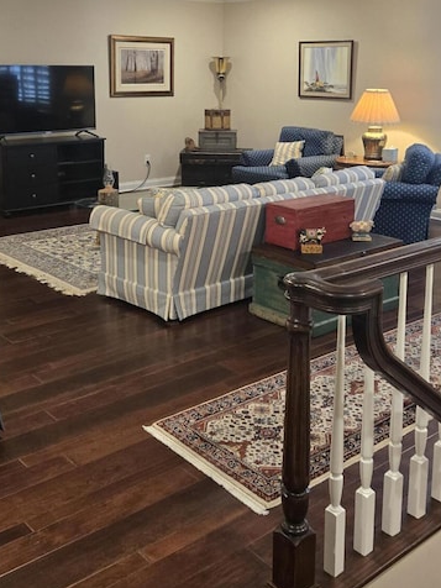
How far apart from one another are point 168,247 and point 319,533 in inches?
87.0

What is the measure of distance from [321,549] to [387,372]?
723 mm

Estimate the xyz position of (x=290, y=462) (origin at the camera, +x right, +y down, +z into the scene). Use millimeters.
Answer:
(195, 458, 1987)

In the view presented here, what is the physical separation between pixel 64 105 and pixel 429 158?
4217 millimetres

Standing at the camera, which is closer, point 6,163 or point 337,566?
point 337,566

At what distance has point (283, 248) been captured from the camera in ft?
14.5

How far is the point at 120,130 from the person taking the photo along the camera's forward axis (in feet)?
28.3

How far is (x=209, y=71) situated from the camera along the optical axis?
30.4 ft

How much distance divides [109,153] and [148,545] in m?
6.77

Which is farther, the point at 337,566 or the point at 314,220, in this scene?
the point at 314,220

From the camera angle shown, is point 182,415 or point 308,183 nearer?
point 182,415

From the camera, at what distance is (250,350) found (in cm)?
410

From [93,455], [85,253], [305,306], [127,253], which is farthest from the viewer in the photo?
[85,253]

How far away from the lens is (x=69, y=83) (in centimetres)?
776

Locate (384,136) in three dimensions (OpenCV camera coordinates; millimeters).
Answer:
(1775, -1701, 7279)

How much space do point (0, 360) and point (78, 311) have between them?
2.73 ft

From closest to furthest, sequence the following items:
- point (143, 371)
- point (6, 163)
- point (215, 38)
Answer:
point (143, 371) < point (6, 163) < point (215, 38)

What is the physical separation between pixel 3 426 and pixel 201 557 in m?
1.26

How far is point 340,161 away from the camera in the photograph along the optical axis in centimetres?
724

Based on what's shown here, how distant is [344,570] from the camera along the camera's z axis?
7.05ft

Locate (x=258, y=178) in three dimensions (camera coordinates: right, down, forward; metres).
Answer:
(0.42, -1.27, 7.43)

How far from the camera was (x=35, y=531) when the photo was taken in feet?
8.32

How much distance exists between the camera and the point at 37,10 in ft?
24.7
